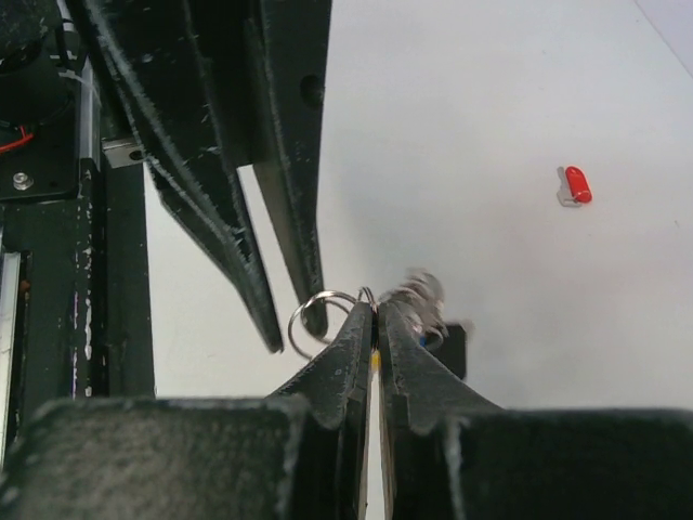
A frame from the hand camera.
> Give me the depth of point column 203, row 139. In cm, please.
12.9cm.
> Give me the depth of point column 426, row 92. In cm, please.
51.5cm.
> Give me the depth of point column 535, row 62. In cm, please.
56.9cm.
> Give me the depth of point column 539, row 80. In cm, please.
55.3cm.
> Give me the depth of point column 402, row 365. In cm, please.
9.5cm.
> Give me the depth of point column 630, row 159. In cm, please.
50.6cm.
